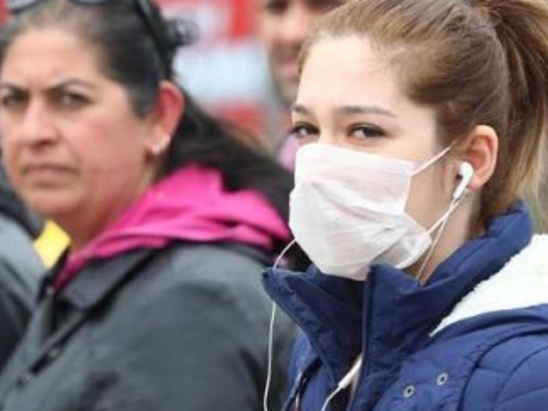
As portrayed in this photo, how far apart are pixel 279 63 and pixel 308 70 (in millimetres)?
5608

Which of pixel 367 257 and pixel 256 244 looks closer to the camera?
pixel 367 257

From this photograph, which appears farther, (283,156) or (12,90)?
(283,156)

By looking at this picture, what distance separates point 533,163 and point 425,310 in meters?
0.53

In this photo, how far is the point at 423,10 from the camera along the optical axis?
667 centimetres

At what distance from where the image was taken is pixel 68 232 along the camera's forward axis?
9.45 metres

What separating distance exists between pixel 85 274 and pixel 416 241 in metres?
2.67

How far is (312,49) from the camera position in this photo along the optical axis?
6703 mm

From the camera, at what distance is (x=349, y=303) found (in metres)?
6.54

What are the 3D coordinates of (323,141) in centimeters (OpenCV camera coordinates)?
(7, -9, 647)

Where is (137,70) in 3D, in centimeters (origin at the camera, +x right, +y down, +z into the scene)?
(-28, -28, 941)

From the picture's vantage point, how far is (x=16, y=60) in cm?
940

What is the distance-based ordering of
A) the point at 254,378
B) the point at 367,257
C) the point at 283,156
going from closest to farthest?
1. the point at 367,257
2. the point at 254,378
3. the point at 283,156

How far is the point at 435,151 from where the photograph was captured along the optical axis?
21.2 ft

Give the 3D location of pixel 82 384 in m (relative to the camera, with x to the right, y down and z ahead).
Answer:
(-0.36, 0.34, 8.55)

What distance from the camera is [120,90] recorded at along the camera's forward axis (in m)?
9.34

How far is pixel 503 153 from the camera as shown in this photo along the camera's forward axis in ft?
22.0

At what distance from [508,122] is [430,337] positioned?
51cm

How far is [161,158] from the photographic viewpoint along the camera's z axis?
9516 millimetres

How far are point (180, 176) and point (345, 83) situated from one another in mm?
2967

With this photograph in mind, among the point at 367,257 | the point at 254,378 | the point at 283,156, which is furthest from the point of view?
the point at 283,156

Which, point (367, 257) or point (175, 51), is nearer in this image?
point (367, 257)

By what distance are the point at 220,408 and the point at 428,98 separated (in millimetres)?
1932
